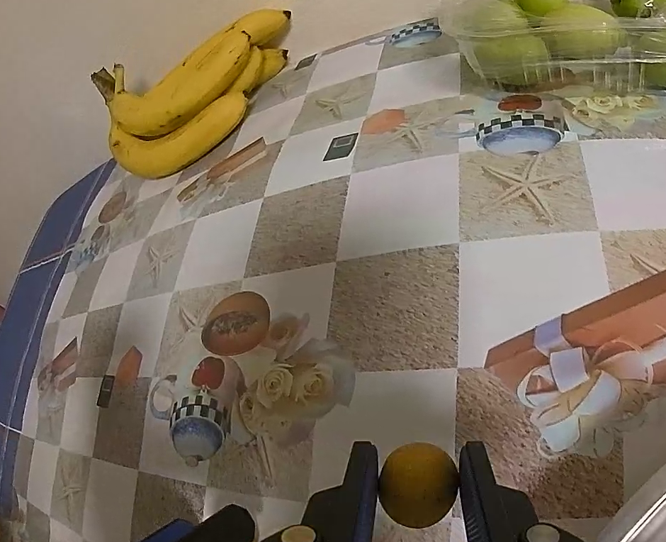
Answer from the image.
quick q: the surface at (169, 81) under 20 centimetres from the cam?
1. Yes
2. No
2
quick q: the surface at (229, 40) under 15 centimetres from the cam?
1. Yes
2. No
2
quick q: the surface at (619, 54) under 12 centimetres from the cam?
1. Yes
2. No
2
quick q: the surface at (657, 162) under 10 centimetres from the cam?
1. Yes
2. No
2
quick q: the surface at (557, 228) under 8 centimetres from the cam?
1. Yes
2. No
2
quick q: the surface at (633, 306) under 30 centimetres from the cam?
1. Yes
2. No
1
